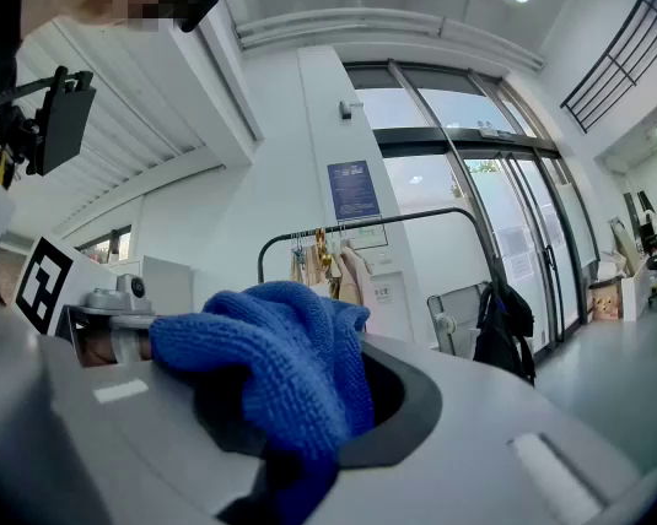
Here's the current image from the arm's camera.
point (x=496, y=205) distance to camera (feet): 4.9
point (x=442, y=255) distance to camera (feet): 4.8
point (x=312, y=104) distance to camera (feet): 4.5
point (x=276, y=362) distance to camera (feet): 0.2
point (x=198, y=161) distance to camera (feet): 4.1
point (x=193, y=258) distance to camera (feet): 4.0
